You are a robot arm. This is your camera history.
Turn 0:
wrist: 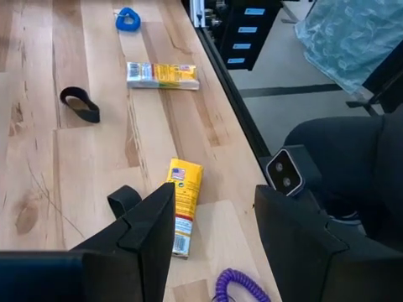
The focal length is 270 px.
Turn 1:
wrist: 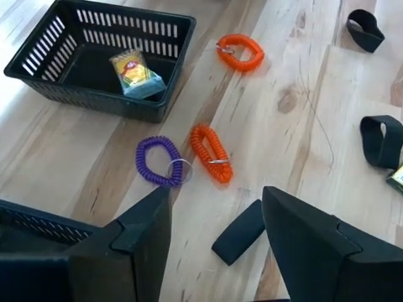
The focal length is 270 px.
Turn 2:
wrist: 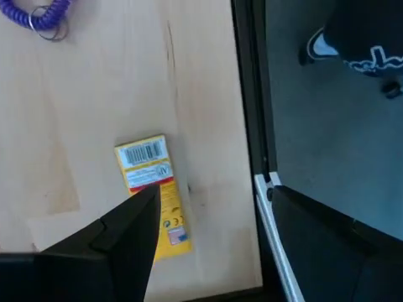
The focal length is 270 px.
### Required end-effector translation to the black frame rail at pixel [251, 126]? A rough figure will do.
Right 38 millimeters; up 2 millimeters; forward 112 millimeters

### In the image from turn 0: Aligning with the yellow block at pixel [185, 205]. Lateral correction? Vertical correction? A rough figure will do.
Left 16 millimeters; down 82 millimeters

